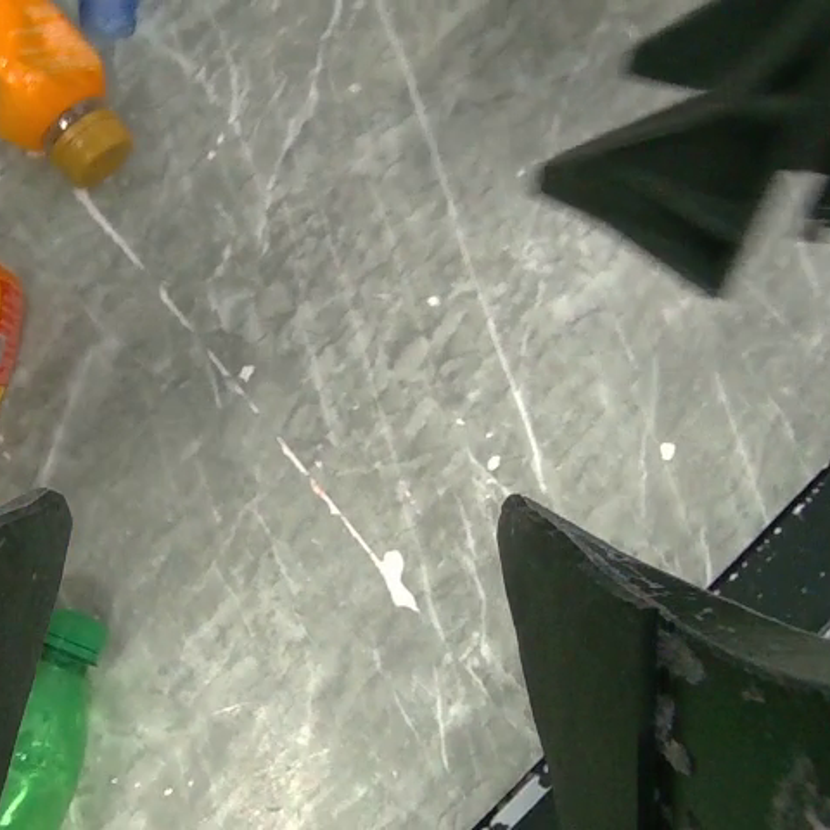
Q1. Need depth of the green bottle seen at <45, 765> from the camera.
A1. Approx. 12.4 inches

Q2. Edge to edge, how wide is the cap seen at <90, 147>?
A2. Approx. 1.5 inches

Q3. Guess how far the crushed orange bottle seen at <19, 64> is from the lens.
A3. Approx. 13.4 inches

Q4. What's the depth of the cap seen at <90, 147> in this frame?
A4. Approx. 14.1 inches

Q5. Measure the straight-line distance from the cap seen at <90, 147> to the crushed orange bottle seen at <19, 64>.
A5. Approx. 1.8 inches

